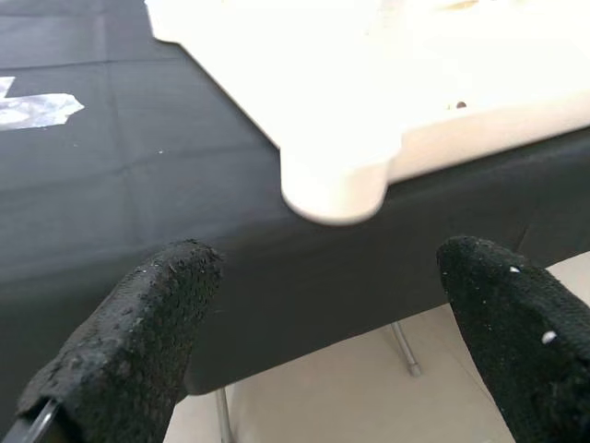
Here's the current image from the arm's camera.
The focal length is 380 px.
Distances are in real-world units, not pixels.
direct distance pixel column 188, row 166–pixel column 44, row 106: 12 centimetres
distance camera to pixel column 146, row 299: 7 centimetres
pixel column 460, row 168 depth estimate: 21 centimetres
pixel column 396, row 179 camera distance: 20 centimetres
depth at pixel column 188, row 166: 21 centimetres
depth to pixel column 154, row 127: 24 centimetres
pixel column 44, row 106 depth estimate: 25 centimetres
